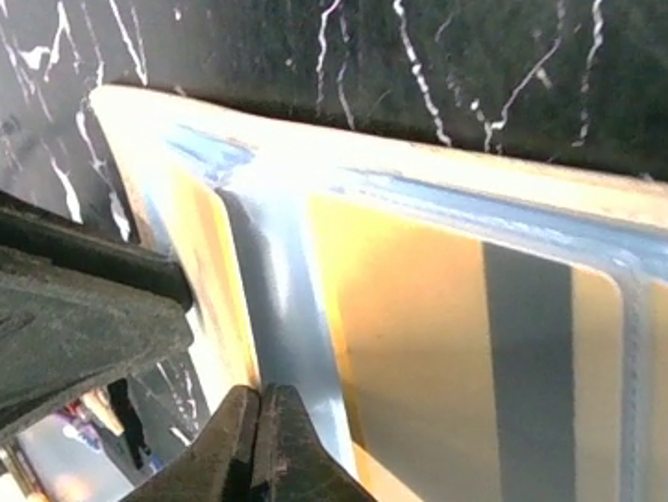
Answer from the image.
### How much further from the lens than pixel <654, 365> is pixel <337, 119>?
~0.027m

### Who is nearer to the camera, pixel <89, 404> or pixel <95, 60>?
pixel <95, 60>

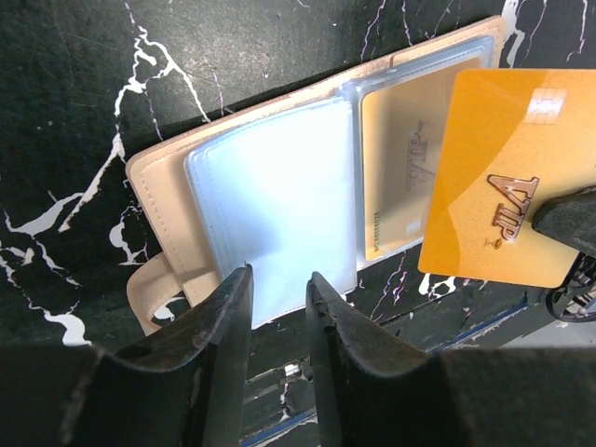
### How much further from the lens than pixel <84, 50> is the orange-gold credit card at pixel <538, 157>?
~0.025m

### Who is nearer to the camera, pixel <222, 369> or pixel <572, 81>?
pixel <222, 369>

